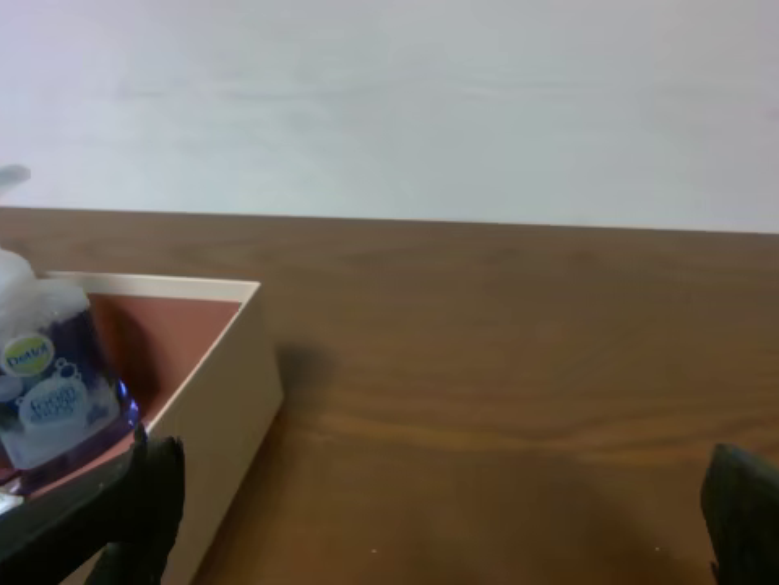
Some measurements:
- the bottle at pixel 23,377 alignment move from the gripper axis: Left 21.2 cm and down 7.8 cm
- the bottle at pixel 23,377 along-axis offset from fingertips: 14.7 cm
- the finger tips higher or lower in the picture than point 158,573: Higher
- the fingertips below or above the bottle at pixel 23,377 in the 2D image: Below
